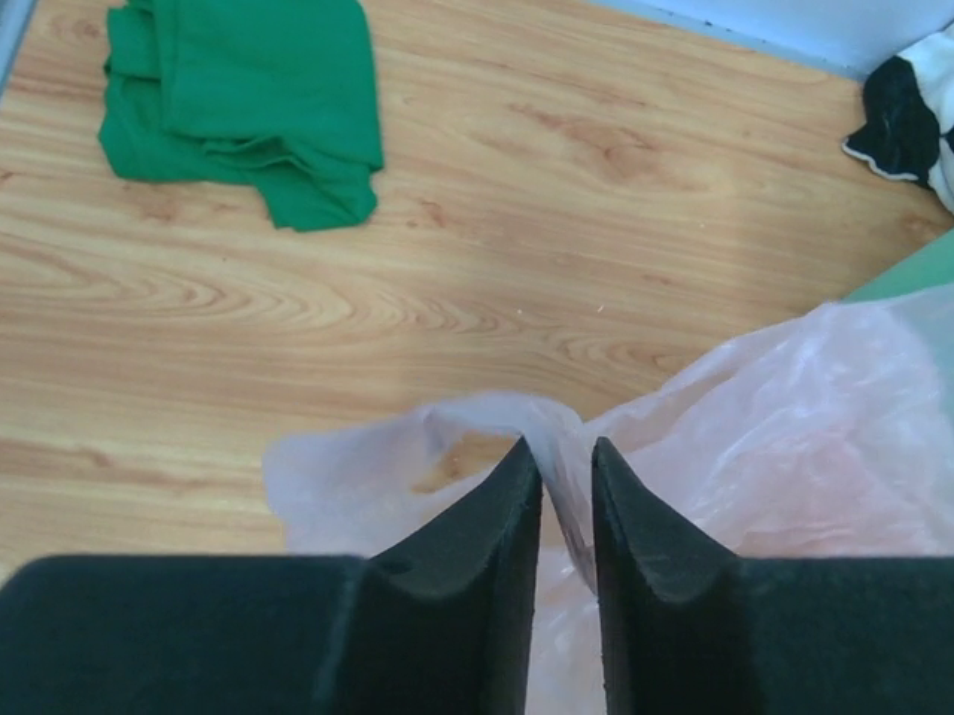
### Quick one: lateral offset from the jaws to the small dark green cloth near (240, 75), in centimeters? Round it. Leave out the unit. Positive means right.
-22

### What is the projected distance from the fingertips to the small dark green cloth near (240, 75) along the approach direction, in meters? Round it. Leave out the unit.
0.34

